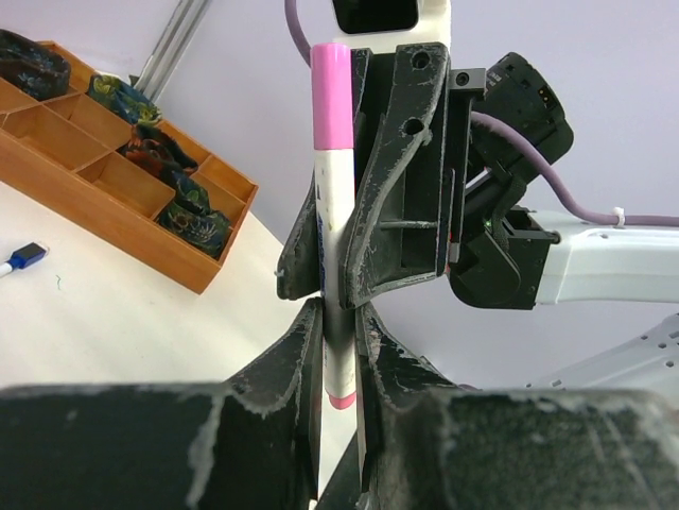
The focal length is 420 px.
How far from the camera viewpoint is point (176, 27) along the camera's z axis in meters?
0.74

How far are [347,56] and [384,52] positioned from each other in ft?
0.23

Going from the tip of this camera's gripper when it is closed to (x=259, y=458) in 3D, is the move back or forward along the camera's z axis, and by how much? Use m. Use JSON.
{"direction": "back", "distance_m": 0.102}

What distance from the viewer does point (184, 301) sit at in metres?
0.46

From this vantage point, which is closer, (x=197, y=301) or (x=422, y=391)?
(x=422, y=391)

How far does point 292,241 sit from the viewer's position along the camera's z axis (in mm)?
133

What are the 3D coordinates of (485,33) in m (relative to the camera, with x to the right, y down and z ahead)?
(0.205, -0.324, 0.603)

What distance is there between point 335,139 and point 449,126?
8.8 centimetres

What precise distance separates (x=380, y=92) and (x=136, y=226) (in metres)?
0.35

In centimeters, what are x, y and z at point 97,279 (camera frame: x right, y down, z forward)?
(-24.0, 2.5, 39.6)

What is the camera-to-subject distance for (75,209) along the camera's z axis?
0.42 m

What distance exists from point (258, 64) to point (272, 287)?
1.335 feet

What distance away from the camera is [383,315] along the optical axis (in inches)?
29.58

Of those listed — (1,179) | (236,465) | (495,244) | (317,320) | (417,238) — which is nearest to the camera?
(236,465)

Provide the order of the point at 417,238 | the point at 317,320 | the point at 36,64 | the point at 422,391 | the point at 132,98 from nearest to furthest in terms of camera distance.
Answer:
1. the point at 422,391
2. the point at 317,320
3. the point at 417,238
4. the point at 36,64
5. the point at 132,98

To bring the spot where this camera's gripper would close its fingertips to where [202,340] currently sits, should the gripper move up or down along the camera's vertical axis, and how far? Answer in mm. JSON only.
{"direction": "down", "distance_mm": 71}

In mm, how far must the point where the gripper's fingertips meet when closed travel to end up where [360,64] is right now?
102

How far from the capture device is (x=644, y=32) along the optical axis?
0.54 m

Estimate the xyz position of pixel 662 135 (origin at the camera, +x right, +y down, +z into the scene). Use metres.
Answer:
(0.434, -0.163, 0.561)

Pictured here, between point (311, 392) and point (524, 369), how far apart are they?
70.9cm

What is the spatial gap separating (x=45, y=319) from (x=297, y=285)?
0.31m

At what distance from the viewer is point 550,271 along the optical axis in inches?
11.00

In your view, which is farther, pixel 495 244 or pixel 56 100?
pixel 56 100

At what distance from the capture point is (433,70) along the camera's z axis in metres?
0.17

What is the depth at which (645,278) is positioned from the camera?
29.0 centimetres

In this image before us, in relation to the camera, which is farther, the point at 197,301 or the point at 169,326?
the point at 197,301

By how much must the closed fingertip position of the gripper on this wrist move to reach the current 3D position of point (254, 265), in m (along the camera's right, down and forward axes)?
(-0.130, -0.004, 0.450)
